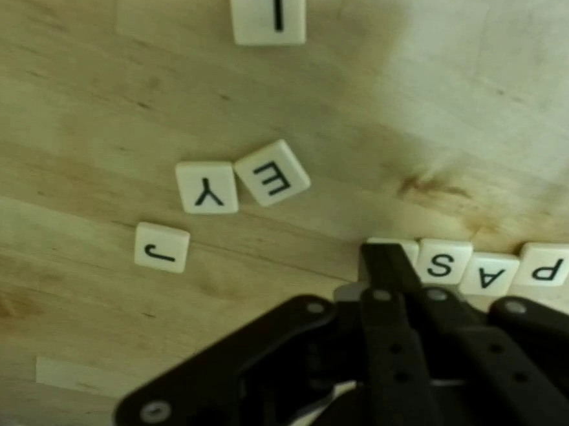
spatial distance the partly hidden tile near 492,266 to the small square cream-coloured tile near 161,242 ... 12.1 centimeters
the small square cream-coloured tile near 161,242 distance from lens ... 17.2 centimeters
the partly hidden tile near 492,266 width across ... 1.8 centimeters
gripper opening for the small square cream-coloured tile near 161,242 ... 1.9 centimeters
